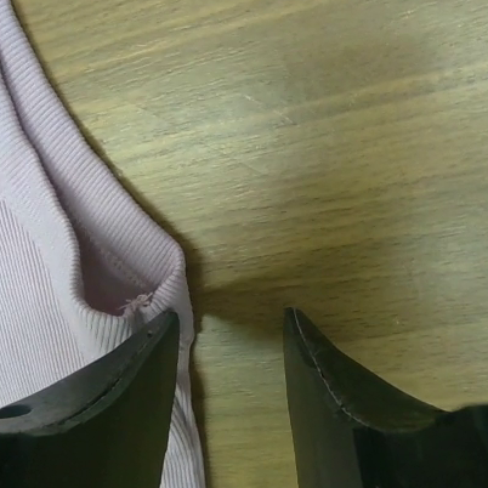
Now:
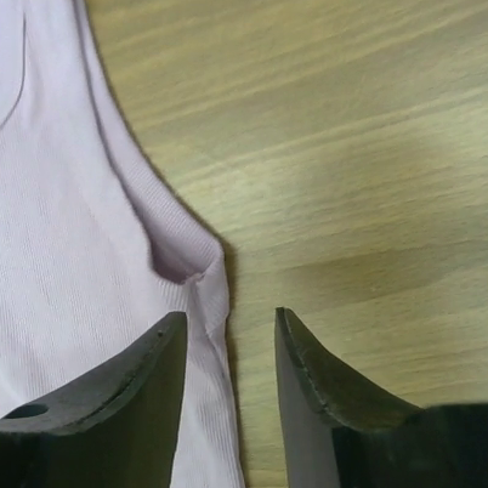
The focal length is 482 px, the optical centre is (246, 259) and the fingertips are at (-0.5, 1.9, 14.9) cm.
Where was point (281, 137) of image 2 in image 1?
[273, 99]
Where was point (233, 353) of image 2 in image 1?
[200, 390]
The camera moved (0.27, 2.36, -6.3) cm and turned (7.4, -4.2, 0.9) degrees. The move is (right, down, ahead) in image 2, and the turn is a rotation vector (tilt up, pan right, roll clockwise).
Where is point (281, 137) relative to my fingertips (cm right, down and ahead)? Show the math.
In image 1: (273, 99)
Lens distortion: small
With the camera's turn undone = (273, 99) rotated by (-7.4, 4.2, -0.9) degrees = (305, 164)
Shift in y = 164 - 137 = 27 px
Pixels from centre = 164 - 259 = -95 px
Depth = (focal length * move down - pixels from centre * move ahead) / shift = (482 * 2.36 - (-95) * (-6.3)) / 27 = (1137.52 - 598.5) / 27 = 539.02 / 27 = 20.0 cm
Right of the camera = (x - centre x) * depth / focal length = (281 - 246) * 20.0 / 482 = 1.5 cm
Down from the camera = (y - centre y) * depth / focal length = (137 - 259) * 20.0 / 482 = -5.1 cm
From the fingertips = (right, down, depth) - fingertips = (1.5, -5.1, 20.0) - (-0.5, 1.9, 14.9) = (2.0, -7.0, 5.1) cm
Between the fingers? no
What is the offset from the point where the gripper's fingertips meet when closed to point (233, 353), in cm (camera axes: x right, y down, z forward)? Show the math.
In image 1: (200, 390)
Lens distortion: small
With the camera's turn undone = (200, 390) rotated by (-7.4, 4.2, -0.9) degrees = (237, 459)
Shift in y = 459 - 353 = 106 px
Pixels from centre = 459 - 259 = 200 px
Depth = (focal length * move down - pixels from centre * move ahead) / shift = (482 * 2.36 - 200 * (-6.3)) / 106 = (1137.52 - (-1260)) / 106 = 2397.52 / 106 = 22.6 cm
Right of the camera = (x - centre x) * depth / focal length = (233 - 246) * 22.6 / 482 = -0.6 cm
Down from the camera = (y - centre y) * depth / focal length = (353 - 259) * 22.6 / 482 = 4.4 cm
From the fingertips = (right, down, depth) - fingertips = (-0.6, 4.4, 22.6) - (-0.5, 1.9, 14.9) = (-0.1, 2.5, 7.7) cm
Between the fingers? no
